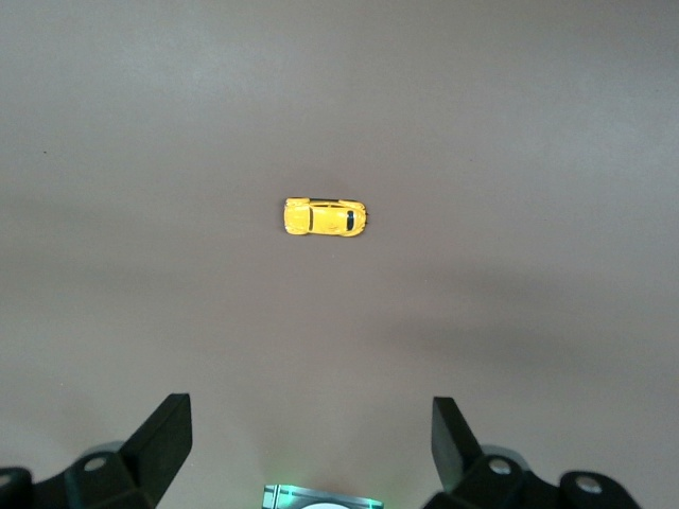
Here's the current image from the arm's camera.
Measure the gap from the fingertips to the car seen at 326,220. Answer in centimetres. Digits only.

37.1

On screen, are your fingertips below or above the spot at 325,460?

above

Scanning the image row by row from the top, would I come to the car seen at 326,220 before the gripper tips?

yes

